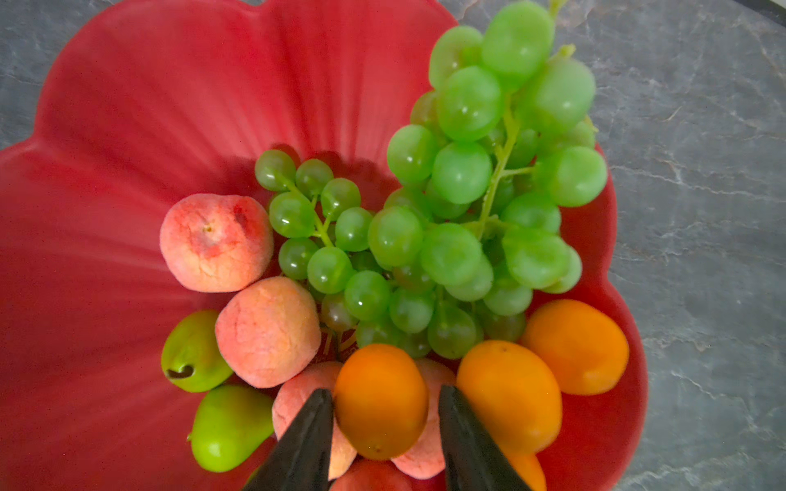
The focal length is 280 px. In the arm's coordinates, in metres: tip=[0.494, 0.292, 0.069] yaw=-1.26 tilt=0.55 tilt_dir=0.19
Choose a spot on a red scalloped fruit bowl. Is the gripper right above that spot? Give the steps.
Red scalloped fruit bowl: at (170, 106)
Where the gripper would land: (386, 401)
Gap right in the image ≈ -0.088 m
Gap up in the image ≈ 0.103 m
Image right, in the arm's axes = (cos(yaw), sin(yaw)) = (cos(-1.26), sin(-1.26)) = (0.306, -0.952)
Image up, in the arm's axes = (-sin(yaw), cos(yaw)) = (0.952, 0.306)
Move = gap right × image right + gap up × image up = -0.088 × (0.306, -0.952) + 0.103 × (0.952, 0.306) = (0.071, 0.115) m
New position = tip + move = (0.494, 0.292) + (0.071, 0.115) = (0.565, 0.407) m
Distance to move = √(0.071² + 0.115²) = 0.135 m
Lined up (within 0.02 m)? 0.135 ≥ 0.02, so no
